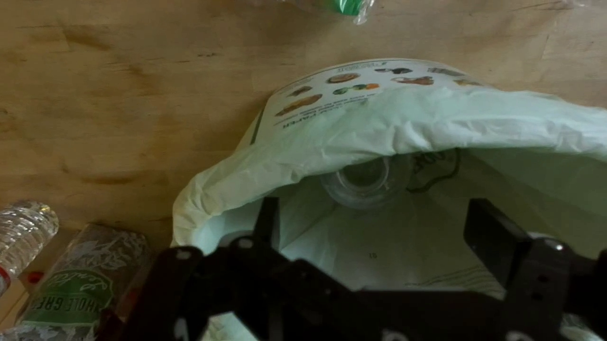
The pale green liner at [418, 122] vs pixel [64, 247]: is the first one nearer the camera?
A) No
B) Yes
B
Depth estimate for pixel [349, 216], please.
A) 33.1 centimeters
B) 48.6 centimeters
A
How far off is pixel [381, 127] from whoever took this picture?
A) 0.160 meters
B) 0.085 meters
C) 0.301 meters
A
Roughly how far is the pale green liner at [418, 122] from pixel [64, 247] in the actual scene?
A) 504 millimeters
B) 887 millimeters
A
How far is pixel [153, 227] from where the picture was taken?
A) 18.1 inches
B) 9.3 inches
A
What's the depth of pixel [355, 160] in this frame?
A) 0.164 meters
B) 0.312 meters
A
